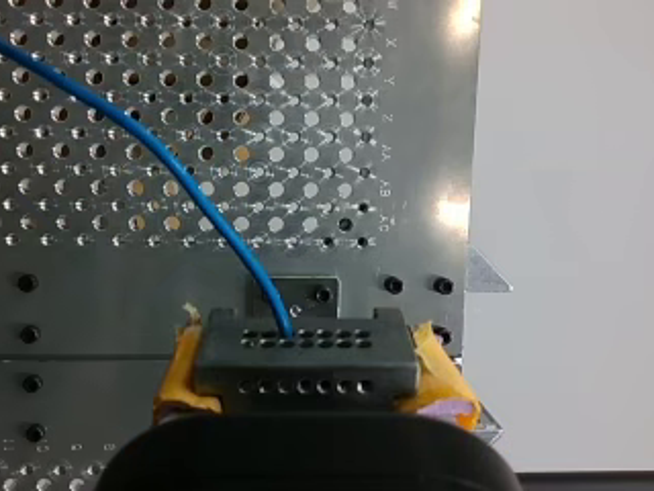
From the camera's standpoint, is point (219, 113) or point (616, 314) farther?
point (616, 314)

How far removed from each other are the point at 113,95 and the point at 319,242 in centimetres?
14.2

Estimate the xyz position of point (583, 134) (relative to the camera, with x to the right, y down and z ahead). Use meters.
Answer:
(0.153, -0.067, 0.381)

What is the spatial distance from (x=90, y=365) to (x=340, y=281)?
15.5 cm

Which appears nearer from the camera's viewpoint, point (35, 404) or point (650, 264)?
point (35, 404)

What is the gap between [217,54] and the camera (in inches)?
13.36

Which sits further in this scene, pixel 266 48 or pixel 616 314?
pixel 616 314

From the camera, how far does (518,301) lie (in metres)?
0.397

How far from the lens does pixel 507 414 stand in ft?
1.363

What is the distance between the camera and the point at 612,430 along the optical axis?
0.424 meters

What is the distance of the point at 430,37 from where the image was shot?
0.347 meters

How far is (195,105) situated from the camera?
34.1 centimetres

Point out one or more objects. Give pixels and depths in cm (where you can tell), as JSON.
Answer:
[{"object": "perforated metal counter", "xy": [64, 205], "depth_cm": 34.3}, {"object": "blue cable", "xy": [174, 162]}]

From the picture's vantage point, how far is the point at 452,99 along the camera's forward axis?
35.2 centimetres

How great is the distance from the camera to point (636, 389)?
419 mm

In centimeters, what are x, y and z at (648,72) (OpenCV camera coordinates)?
(18.9, -10.2, 37.8)

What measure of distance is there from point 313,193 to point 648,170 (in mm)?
208

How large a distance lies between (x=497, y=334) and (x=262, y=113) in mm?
203
